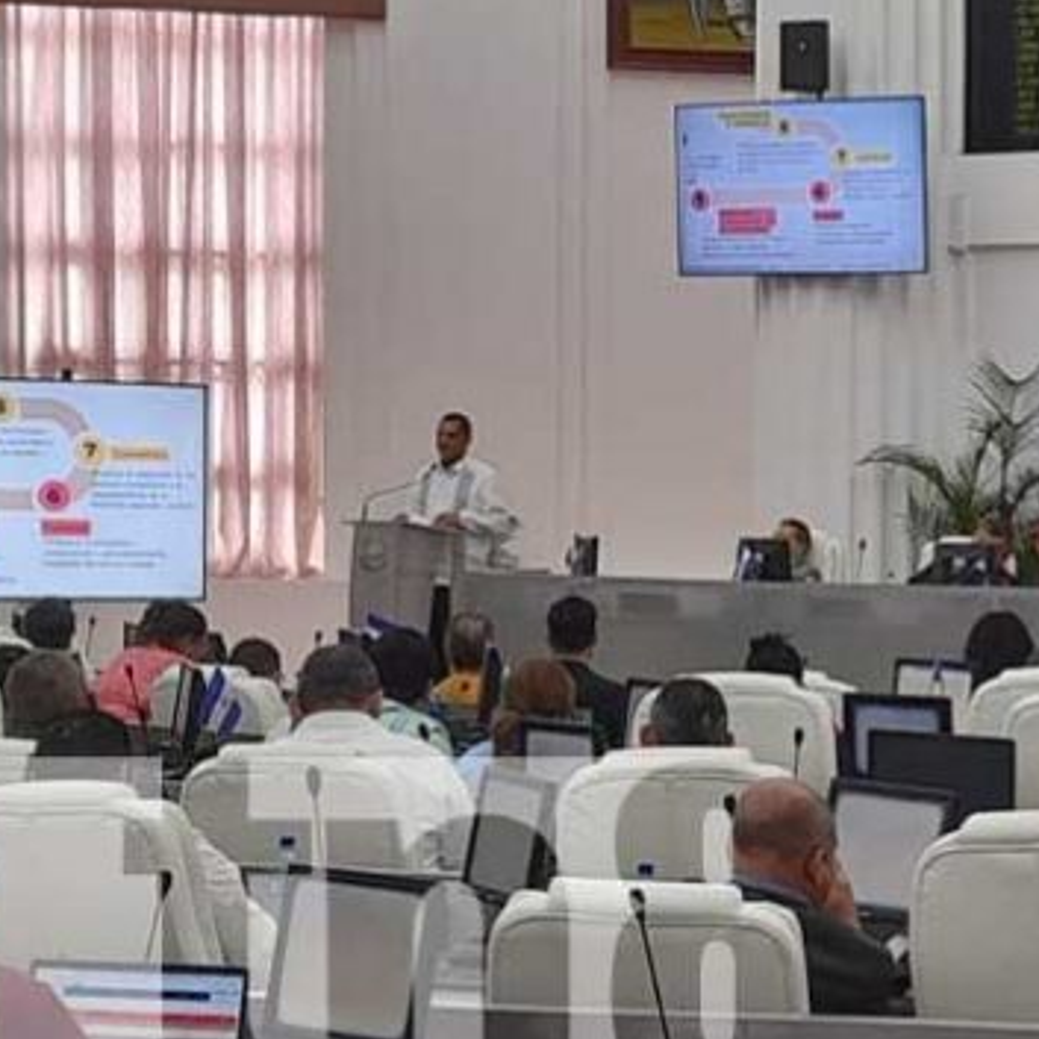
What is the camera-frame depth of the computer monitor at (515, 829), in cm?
668.8
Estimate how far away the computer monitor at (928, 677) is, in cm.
1136.7
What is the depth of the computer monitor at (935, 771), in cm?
781.2
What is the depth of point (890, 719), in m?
9.234
